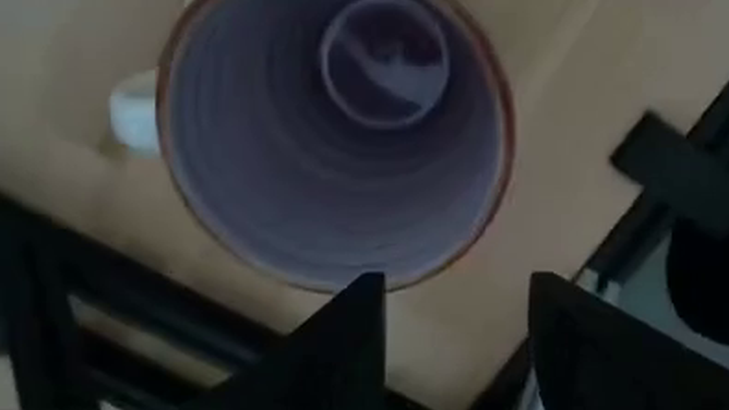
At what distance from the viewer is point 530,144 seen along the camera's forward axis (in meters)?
0.236

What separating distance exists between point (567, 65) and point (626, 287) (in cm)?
10.2

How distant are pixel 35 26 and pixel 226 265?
4.84 inches

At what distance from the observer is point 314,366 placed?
7.0 cm

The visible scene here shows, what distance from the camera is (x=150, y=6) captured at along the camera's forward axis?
234 millimetres

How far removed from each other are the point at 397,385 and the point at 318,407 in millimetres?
243

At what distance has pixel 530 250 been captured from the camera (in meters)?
0.255

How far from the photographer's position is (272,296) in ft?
0.922

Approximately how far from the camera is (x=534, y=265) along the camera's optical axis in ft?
0.844

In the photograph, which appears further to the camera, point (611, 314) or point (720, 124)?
point (720, 124)

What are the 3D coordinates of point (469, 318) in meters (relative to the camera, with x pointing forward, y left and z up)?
(0.273, -0.049, -0.052)

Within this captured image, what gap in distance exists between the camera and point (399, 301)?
0.898ft

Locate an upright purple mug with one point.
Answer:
(336, 115)

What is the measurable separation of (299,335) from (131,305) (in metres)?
0.218

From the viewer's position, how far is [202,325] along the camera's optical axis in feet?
0.910

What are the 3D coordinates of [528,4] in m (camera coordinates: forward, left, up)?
(0.214, -0.060, 0.073)

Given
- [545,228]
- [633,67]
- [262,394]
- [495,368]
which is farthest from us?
[495,368]

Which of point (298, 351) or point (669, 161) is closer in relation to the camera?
point (298, 351)
